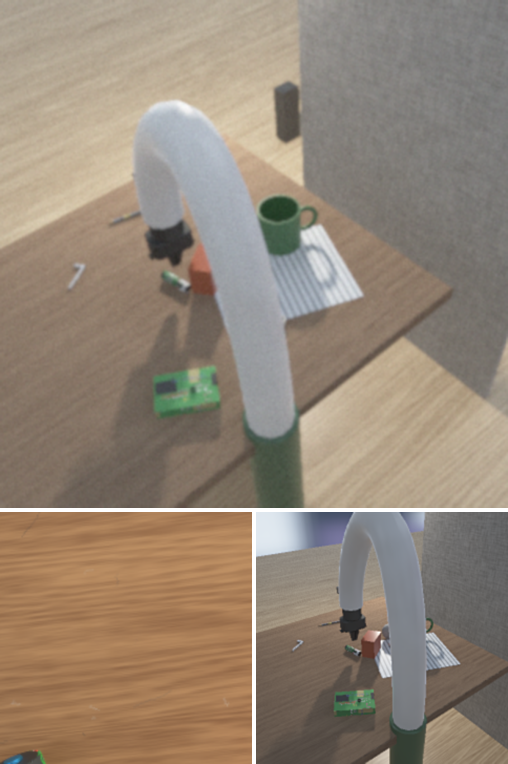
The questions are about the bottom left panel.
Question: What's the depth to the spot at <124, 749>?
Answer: ~18.4 cm.

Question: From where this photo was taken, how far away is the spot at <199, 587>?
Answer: ~17.7 cm.

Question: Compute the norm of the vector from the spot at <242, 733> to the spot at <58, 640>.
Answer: ~6.8 cm.

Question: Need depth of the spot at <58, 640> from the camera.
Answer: ~17.9 cm.

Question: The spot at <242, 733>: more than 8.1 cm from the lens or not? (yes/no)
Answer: Yes.

